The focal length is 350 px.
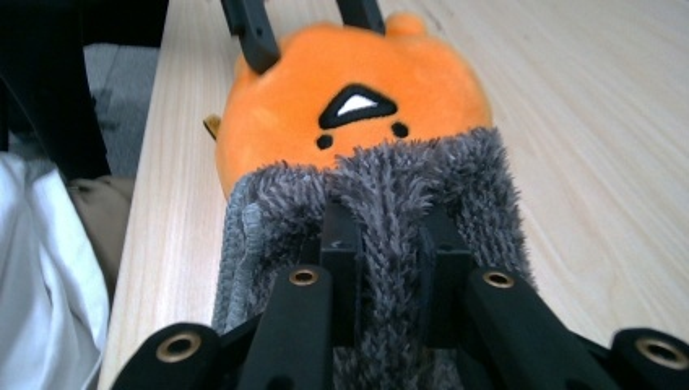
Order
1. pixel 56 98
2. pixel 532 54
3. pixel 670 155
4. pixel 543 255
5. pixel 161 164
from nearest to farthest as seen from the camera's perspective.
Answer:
pixel 543 255 → pixel 161 164 → pixel 670 155 → pixel 532 54 → pixel 56 98

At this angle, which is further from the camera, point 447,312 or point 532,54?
point 532,54

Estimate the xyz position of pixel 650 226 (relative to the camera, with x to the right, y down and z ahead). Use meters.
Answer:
(0.182, 0.019, 0.208)

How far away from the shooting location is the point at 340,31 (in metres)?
0.147

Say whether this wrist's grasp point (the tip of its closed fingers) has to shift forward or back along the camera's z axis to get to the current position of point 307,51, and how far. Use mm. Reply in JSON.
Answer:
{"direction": "forward", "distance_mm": 29}

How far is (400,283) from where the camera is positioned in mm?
76

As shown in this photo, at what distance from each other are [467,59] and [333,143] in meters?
0.257

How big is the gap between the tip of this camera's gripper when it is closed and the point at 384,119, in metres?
0.037

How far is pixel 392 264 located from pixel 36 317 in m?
0.254

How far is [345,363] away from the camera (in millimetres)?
75

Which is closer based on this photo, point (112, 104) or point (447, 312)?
point (447, 312)

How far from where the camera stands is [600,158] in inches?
9.57

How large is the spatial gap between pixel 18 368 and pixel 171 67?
228 mm

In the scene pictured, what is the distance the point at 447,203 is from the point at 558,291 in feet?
0.438

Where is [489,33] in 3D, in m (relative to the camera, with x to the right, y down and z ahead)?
(0.145, -0.162, 0.351)

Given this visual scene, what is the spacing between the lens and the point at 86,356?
0.227m

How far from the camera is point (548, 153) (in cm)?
24.4

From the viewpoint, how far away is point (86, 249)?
257 millimetres

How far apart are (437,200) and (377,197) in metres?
0.015

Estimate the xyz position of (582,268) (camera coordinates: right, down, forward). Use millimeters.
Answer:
(128, 40, 188)

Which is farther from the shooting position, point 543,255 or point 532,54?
point 532,54

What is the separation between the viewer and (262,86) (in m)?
0.145

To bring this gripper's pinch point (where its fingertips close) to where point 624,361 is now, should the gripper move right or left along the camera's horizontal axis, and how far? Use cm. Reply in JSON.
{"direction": "right", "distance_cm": 3.3}

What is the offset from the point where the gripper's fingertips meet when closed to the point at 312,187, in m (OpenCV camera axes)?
(-0.017, -0.008, -0.024)

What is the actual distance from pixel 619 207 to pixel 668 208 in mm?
30

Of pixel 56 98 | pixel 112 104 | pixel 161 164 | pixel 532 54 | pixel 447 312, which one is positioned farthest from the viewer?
pixel 112 104

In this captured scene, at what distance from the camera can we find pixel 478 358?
0.209 feet
